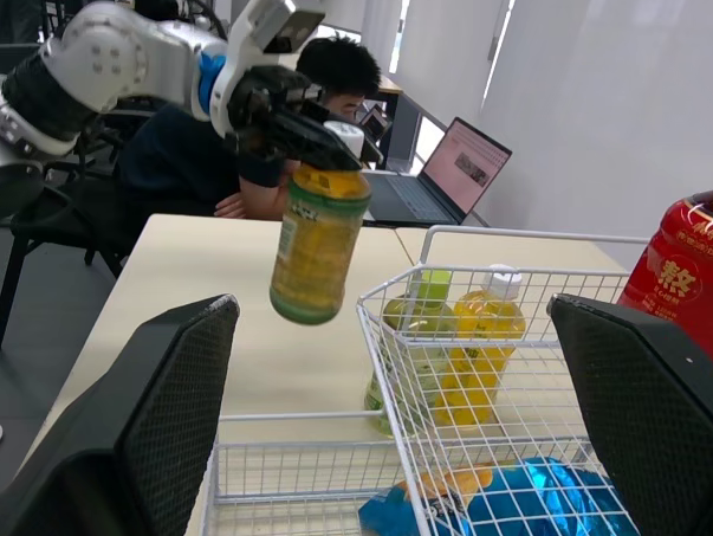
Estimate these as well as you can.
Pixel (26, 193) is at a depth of 365 mm.
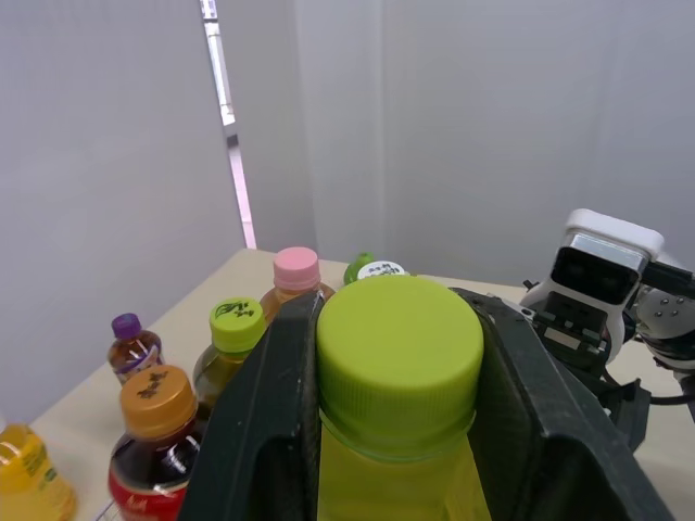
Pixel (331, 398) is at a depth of 76 mm.
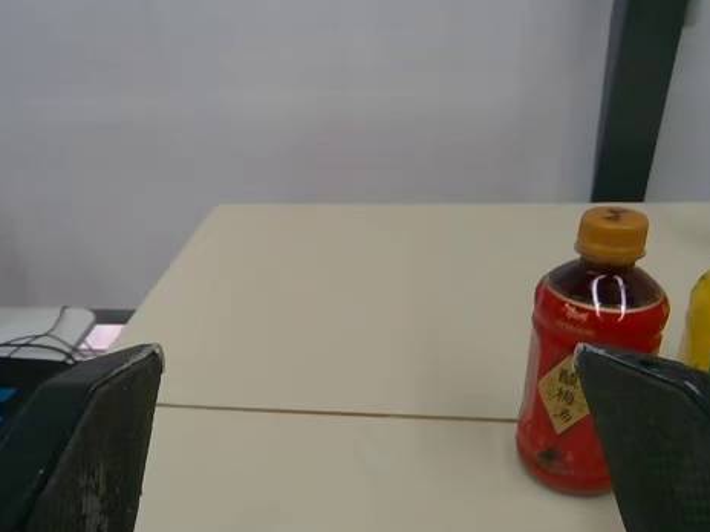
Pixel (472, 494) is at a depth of 334 mm.
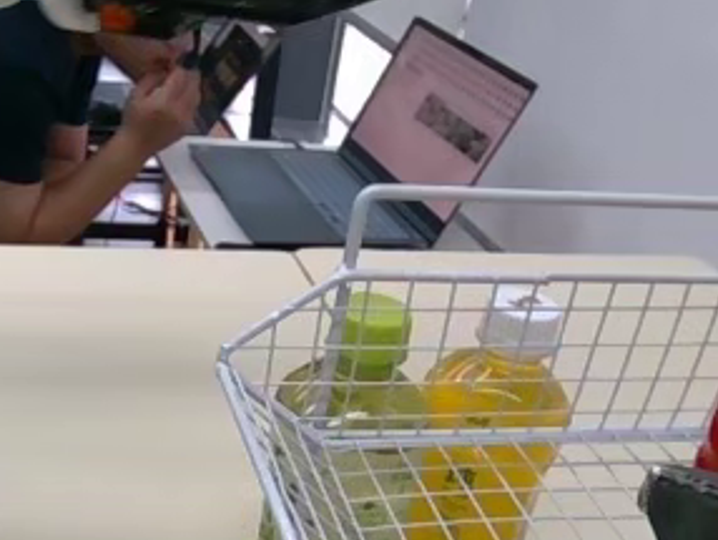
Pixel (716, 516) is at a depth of 91 mm.
